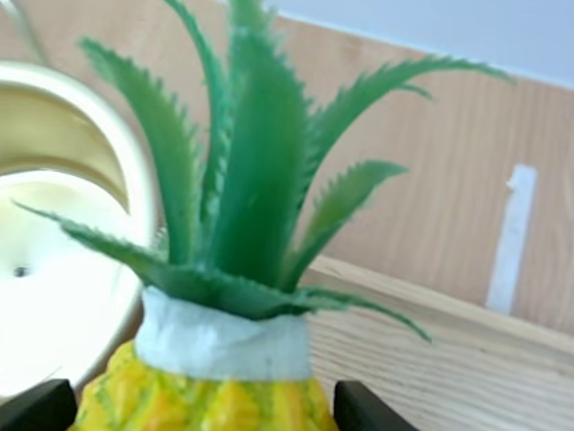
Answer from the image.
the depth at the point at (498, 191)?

28.5 centimeters

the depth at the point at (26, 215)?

27.4 centimeters

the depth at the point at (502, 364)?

24.1 centimeters

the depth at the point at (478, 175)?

28.8 centimeters

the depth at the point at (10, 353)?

24.7 centimeters

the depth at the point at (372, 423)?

9.3 centimeters

